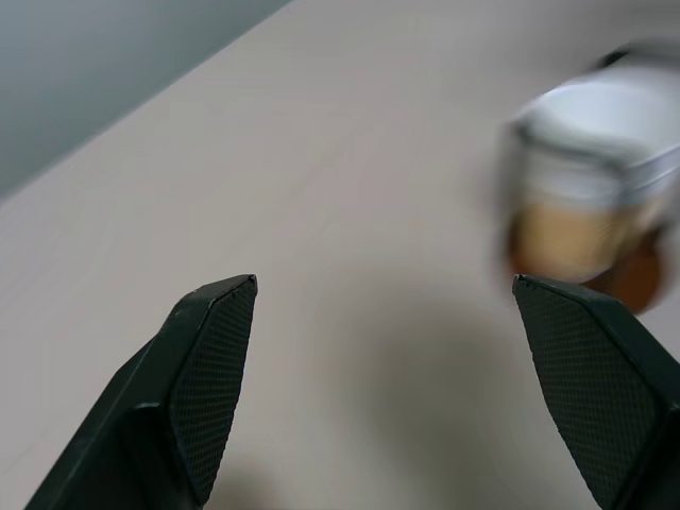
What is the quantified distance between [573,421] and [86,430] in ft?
0.27

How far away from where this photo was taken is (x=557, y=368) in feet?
0.28

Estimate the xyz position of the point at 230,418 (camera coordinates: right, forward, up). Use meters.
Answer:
(-0.022, 0.082, -0.032)

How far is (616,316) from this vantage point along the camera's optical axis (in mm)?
72

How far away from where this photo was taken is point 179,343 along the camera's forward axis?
0.217 feet

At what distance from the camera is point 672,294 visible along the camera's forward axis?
23.1cm

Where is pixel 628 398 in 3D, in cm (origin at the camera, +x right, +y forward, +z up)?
(4.4, 6.3, -2.2)

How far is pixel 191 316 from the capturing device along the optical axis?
0.07 metres

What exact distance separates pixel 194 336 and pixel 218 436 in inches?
0.83

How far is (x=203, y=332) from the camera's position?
0.07 meters

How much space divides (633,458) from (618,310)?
0.02 metres

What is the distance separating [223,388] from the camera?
77 millimetres

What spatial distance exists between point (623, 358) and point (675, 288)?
0.22 metres

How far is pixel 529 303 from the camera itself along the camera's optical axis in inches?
3.79

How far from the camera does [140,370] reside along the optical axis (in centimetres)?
6.2

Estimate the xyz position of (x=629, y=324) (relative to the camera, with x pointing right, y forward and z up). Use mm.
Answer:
(49, 70, -12)
